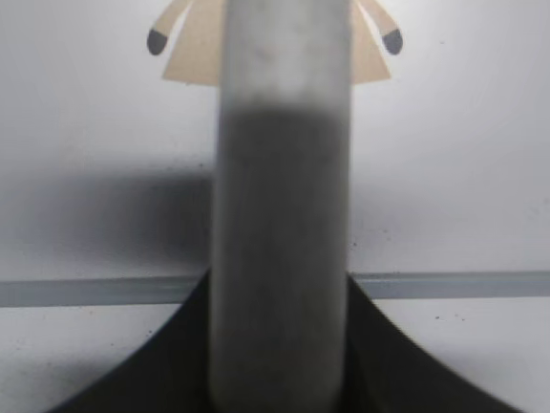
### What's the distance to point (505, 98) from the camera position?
126 millimetres

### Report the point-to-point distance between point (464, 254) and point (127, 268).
99 millimetres

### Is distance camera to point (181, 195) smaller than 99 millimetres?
no

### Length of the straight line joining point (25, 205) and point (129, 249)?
32 millimetres

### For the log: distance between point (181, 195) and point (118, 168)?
19 millimetres

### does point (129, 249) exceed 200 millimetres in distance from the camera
no

